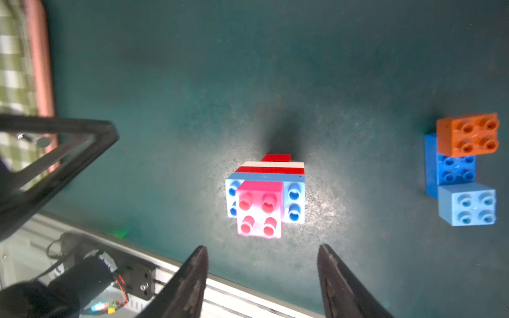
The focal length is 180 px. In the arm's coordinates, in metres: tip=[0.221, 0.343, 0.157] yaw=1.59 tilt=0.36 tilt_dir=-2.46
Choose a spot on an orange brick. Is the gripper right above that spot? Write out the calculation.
Orange brick: at (465, 134)
Going straight down, the gripper lands at: (266, 228)
Offset right in the image ≈ 0.158 m
Offset up in the image ≈ 0.058 m
Image right, in the arm's axes = (cos(yaw), sin(yaw)) = (cos(1.59), sin(1.59)) = (-0.019, 1.000)
Image up, in the arm's axes = (-sin(yaw), cos(yaw)) = (-1.000, -0.019)
Move = offset right × image right + offset up × image up = 0.158 × (-0.019, 1.000) + 0.058 × (-1.000, -0.019) = (-0.061, 0.157) m
New position = tip + move = (0.221, 0.343) + (-0.061, 0.157) = (0.160, 0.500) m
Distance to move = √((-0.061)² + 0.157²) = 0.168 m
Lined up (within 0.02 m)? 0.168 ≥ 0.02, so no
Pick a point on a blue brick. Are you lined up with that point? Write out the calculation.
Blue brick: at (467, 201)
Going straight down, the gripper lands at: (266, 228)
Offset right in the image ≈ 0.171 m
Offset up in the image ≈ 0.001 m
Image right, in the arm's axes = (cos(yaw), sin(yaw)) = (cos(1.59), sin(1.59)) = (-0.019, 1.000)
Image up, in the arm's axes = (-sin(yaw), cos(yaw)) = (-1.000, -0.019)
Move = offset right × image right + offset up × image up = 0.171 × (-0.019, 1.000) + 0.001 × (-1.000, -0.019) = (-0.004, 0.171) m
New position = tip + move = (0.221, 0.343) + (-0.004, 0.171) = (0.217, 0.514) m
Distance to move = √((-0.004)² + 0.171²) = 0.171 m
Lined up (within 0.02 m)? 0.171 ≥ 0.02, so no
